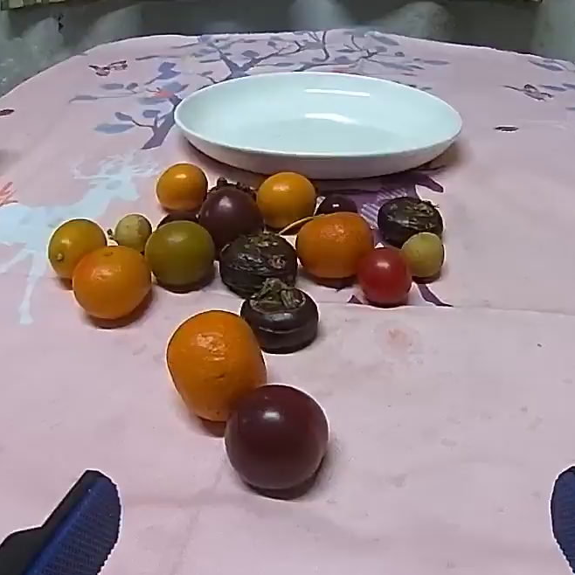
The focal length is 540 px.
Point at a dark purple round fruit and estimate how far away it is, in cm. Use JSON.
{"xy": [279, 431], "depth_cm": 18.2}
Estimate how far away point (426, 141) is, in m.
0.46
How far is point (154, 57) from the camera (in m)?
0.73
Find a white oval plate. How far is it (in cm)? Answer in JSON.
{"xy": [327, 128], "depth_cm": 49.1}
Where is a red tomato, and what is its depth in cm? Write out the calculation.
Location: (385, 281)
Edges: (372, 251), (397, 304)
Size in pixels = sqrt((397 - 372)^2 + (304 - 251)^2) = 59 px
Actual size ≈ 3.1 cm
Depth = focal length * actual size / size in pixels = 540 * 3.1 / 59 = 28.4 cm
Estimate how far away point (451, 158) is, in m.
0.45
